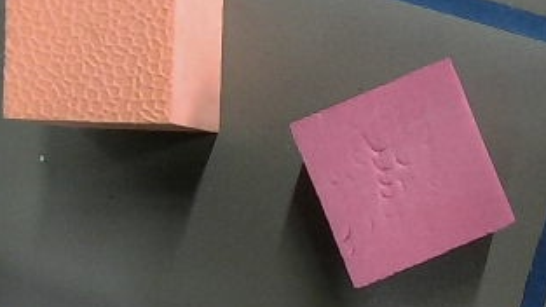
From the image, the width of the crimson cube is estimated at 2.3in.
